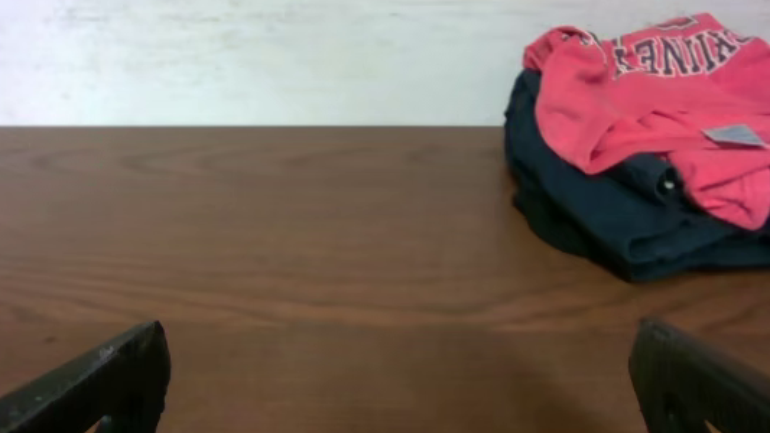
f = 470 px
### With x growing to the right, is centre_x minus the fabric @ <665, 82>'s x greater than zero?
no

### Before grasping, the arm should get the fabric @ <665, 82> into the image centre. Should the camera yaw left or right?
right

